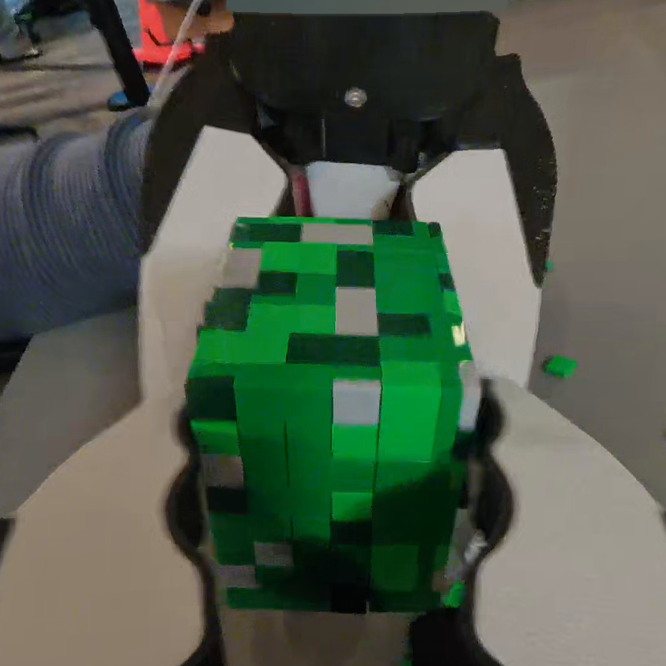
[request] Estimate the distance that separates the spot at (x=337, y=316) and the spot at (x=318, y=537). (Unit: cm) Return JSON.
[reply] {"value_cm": 4.4}
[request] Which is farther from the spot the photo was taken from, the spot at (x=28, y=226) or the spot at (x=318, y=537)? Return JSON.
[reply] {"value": "spot at (x=28, y=226)"}
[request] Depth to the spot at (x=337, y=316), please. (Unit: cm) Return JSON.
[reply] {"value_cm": 12.0}
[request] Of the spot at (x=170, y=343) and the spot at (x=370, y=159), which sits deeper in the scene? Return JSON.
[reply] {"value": "spot at (x=370, y=159)"}
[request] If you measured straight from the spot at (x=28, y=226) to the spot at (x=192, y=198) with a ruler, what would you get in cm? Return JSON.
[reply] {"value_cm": 17.6}
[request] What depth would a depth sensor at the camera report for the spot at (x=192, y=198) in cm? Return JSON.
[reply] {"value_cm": 17.1}
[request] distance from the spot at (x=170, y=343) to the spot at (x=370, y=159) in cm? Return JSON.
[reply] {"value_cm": 8.0}
